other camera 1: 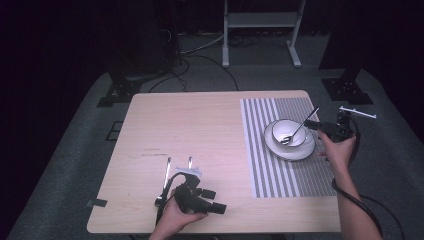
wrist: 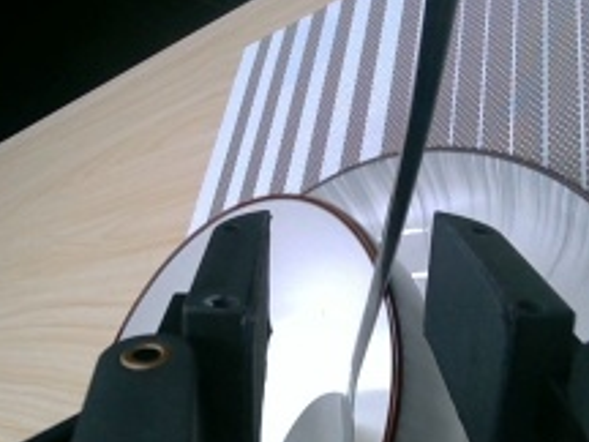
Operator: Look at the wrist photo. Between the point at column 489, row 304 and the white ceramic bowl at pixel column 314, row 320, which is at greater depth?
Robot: The more distant is the white ceramic bowl at pixel column 314, row 320.
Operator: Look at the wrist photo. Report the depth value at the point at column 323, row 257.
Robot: 17.0 centimeters from the camera.
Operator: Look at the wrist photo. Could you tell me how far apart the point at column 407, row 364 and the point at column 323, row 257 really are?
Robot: Looks like 6.2 centimeters.
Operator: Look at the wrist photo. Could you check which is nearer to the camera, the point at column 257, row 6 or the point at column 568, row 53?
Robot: The point at column 568, row 53, I think.
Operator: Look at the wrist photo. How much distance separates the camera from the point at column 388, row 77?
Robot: The camera is 28.7 centimeters from the point at column 388, row 77.
